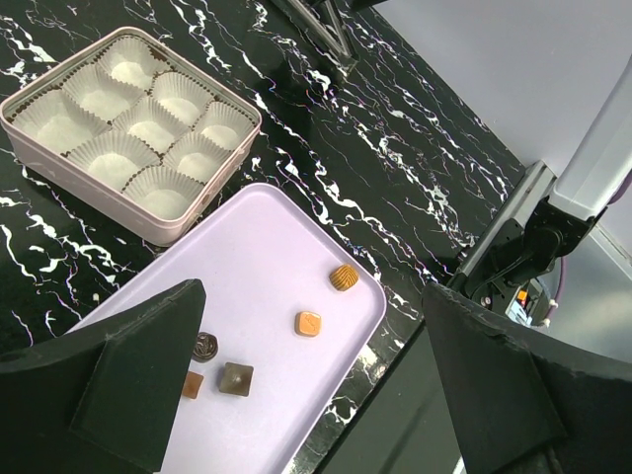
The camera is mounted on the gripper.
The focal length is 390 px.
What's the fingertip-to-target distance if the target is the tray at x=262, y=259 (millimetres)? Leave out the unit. 285
